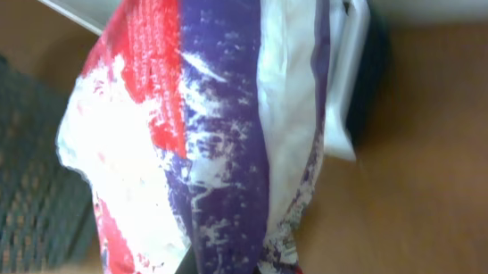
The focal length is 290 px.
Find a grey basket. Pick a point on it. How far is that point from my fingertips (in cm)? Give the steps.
Where the fingertips would meet: pixel (217, 253), depth ≈ 9.5 cm
Grey basket: pixel (15, 222), depth ≈ 52.1 cm
Ahead = object depth - fingertip depth = 52.1 - 9.5 = 42.6 cm
Right of the fingertips ≈ -36.7 cm
Down from the fingertips ≈ 10.3 cm
Total distance = sqrt(ahead^2 + right^2 + down^2) = sqrt(42.6^2 + (-36.7)^2 + 10.3^2) = 57.2 cm
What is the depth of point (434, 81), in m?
0.230
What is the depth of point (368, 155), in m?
0.251
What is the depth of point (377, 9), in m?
0.237
